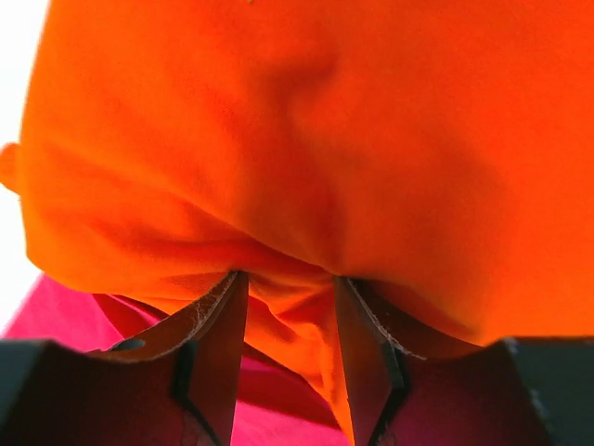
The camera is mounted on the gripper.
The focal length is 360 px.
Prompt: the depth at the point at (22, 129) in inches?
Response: 4.9

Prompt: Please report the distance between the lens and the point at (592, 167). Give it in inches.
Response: 3.9

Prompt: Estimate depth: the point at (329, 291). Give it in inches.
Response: 5.6

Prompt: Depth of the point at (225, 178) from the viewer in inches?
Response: 4.5

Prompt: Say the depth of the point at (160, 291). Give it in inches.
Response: 5.9

